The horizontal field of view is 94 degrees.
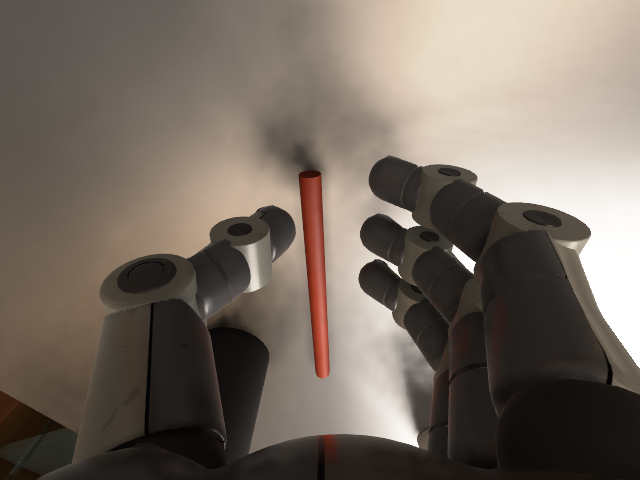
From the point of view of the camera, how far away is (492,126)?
0.169m

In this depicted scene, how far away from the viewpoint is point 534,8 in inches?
5.54

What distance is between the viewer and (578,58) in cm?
15.0

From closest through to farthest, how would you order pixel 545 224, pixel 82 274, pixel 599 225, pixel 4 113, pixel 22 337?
pixel 545 224, pixel 4 113, pixel 599 225, pixel 82 274, pixel 22 337

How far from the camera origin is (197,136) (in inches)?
7.10

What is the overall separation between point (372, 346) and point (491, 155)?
18.7 centimetres

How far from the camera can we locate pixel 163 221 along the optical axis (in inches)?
8.43

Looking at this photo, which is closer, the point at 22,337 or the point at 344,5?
the point at 344,5

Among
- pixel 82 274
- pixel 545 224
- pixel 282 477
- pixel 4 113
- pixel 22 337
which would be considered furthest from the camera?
pixel 22 337

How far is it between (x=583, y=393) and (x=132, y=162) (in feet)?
0.750

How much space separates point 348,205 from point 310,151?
4.4 centimetres

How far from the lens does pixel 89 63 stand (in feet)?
0.532

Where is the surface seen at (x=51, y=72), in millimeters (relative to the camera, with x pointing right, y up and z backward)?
(-149, 93, -165)

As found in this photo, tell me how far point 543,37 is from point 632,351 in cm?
28.4

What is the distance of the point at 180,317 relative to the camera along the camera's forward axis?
0.287 ft

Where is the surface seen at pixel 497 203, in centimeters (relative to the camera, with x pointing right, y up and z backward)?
(5.6, 1.2, -9.4)

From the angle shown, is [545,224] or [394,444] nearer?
[394,444]

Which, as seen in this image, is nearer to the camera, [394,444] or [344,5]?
[394,444]

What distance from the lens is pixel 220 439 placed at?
7.1 centimetres

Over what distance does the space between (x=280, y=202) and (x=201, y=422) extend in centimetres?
15.1

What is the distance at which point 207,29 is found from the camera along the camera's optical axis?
15.1 cm

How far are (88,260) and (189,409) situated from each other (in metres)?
0.232

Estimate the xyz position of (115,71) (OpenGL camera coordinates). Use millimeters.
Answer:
(-113, 93, -164)
